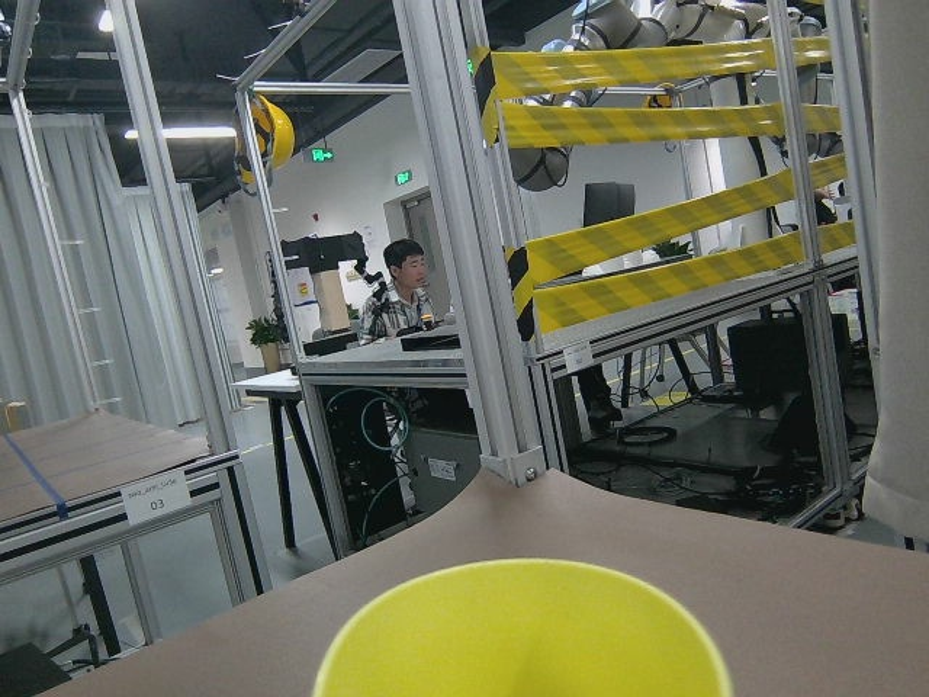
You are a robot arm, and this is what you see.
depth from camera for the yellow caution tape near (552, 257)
It's 140.2 cm away.
